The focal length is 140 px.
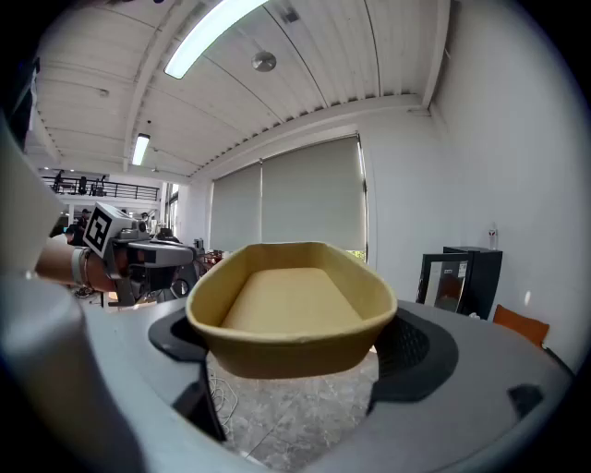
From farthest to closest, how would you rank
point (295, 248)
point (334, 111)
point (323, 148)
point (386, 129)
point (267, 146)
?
point (267, 146) → point (323, 148) → point (334, 111) → point (386, 129) → point (295, 248)

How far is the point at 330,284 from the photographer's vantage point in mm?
138

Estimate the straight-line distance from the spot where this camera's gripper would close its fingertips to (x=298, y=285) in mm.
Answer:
35

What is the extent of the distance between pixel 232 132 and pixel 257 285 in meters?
2.90

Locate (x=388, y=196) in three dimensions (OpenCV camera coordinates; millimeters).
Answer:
(1041, -416, 1375)

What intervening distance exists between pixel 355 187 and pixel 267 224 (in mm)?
1546

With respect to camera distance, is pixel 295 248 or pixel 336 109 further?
pixel 336 109

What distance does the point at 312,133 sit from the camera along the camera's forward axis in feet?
5.87

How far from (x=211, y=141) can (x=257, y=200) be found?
1557 mm

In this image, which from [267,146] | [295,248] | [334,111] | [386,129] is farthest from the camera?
[267,146]

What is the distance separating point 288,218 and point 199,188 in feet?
9.89

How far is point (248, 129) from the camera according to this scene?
2.05 m

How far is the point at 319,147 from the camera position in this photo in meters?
1.95

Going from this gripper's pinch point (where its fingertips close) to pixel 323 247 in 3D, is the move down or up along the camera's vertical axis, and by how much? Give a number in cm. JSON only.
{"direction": "up", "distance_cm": 3.6}

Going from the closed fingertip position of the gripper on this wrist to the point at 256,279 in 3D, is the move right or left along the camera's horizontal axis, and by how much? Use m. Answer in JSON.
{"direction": "left", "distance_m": 0.038}

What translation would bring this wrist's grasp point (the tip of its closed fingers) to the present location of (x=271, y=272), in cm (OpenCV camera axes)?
(-2.3, -0.5, 5.7)

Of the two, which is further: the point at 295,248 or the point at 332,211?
the point at 332,211

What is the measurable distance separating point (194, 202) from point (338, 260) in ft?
15.27

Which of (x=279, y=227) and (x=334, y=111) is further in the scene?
(x=279, y=227)

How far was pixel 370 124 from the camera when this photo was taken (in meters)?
1.40

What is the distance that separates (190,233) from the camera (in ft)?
11.99

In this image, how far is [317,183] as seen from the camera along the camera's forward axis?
1.99m

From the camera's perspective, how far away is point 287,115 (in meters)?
1.75

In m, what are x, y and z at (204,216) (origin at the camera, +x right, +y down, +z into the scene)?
(-2.350, -0.430, 3.221)

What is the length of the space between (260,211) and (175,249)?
2.43 meters

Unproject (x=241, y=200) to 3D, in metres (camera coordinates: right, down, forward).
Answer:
(-1.135, -0.679, 2.779)

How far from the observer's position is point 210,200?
130.87 inches
